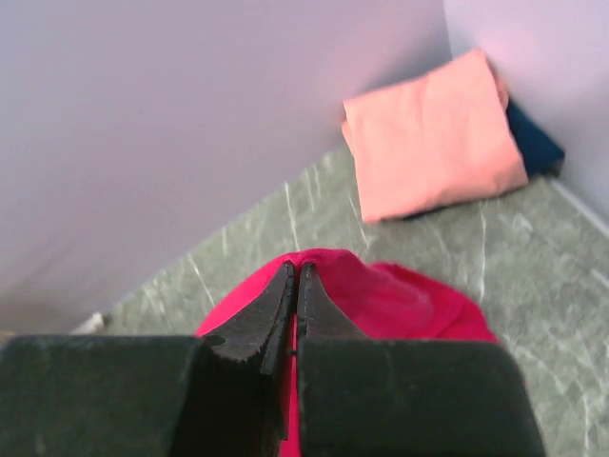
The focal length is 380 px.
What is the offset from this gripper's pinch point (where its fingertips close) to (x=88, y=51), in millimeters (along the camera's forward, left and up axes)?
(266, 246, 214)

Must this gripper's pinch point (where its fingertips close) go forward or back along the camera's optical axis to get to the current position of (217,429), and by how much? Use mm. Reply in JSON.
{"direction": "back", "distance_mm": 107}

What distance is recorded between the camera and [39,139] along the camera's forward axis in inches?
18.35

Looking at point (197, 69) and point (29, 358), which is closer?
point (29, 358)

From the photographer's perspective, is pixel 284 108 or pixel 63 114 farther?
pixel 284 108

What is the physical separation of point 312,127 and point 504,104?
0.961 ft

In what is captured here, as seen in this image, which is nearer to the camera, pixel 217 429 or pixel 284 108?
pixel 217 429

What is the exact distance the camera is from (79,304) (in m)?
0.746

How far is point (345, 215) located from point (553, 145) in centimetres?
31.1

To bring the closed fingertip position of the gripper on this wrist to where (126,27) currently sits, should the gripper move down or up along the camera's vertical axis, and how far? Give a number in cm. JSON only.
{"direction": "up", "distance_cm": 24.0}

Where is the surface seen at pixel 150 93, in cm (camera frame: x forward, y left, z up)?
(48.0, 20.8, 17.1)

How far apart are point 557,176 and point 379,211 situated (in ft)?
0.869

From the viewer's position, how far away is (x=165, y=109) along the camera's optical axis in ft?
1.658

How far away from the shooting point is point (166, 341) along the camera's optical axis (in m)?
0.034

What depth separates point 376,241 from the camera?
1.920 feet

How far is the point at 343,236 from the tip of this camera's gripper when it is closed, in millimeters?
467

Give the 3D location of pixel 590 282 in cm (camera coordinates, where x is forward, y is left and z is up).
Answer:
(44.8, -33.7, -6.7)

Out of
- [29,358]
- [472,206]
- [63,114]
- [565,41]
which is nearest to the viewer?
[29,358]

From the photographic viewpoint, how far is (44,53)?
0.400 metres

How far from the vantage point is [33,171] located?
0.495 meters

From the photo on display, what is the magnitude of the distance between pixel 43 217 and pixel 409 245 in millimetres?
551

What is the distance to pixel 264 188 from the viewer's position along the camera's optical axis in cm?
69.9

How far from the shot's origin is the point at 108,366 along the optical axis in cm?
3.3

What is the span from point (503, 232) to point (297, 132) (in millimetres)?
353

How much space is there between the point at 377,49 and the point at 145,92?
0.340 meters

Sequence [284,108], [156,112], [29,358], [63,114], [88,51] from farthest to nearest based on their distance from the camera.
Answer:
[284,108] → [156,112] → [63,114] → [88,51] → [29,358]

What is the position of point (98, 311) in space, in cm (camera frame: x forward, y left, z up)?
(78.6, 45.2, -18.0)
